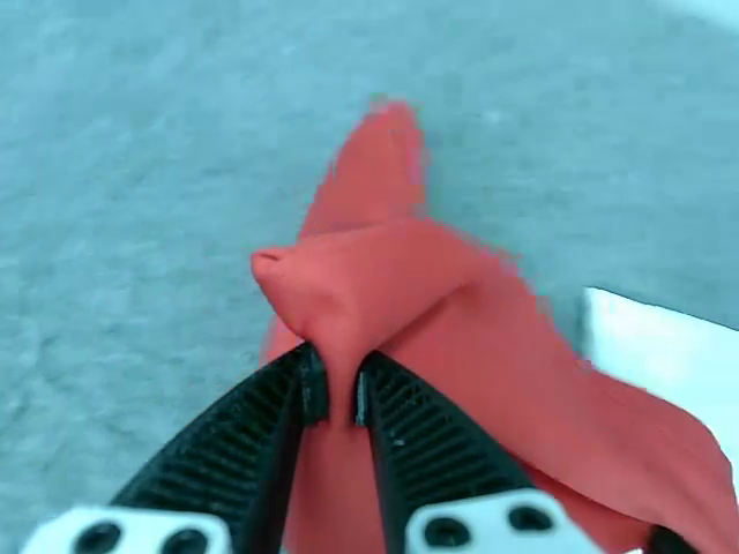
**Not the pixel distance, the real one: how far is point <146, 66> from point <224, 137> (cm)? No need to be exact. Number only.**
5

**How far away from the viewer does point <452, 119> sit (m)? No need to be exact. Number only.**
0.28

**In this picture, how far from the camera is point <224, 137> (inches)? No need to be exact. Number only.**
10

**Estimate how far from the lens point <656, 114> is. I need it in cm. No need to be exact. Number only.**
32

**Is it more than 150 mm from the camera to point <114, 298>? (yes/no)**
yes

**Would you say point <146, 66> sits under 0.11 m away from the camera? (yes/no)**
no

